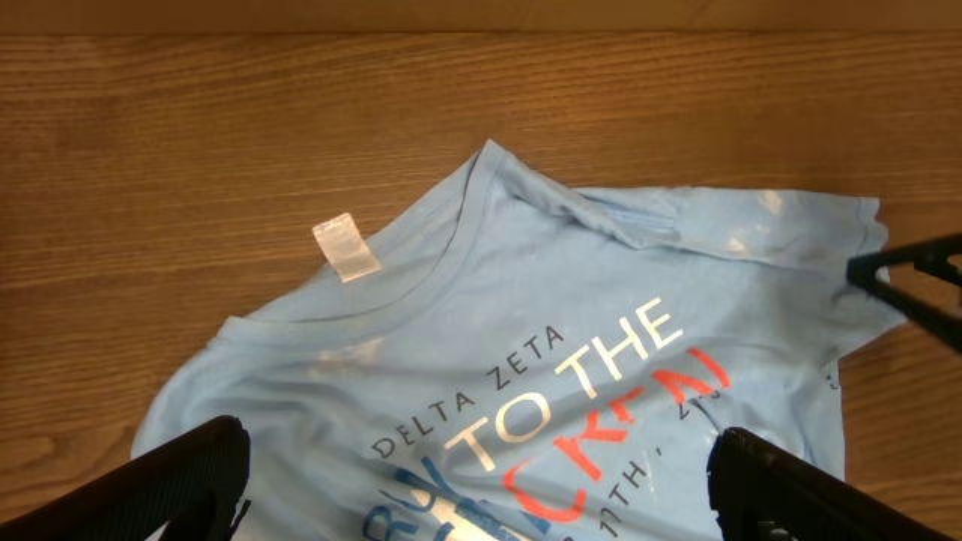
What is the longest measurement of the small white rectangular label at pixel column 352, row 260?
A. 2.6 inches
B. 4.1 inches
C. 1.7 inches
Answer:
C.
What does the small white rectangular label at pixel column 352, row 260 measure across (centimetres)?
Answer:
2.4 centimetres
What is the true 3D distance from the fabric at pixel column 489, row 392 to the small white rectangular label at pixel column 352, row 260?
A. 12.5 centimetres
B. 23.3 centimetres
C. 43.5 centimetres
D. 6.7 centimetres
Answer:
A.
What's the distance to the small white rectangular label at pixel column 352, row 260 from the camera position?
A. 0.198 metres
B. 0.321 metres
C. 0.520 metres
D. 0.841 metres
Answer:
B.
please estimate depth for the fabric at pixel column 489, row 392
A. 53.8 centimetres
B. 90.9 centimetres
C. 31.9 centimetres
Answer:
C.
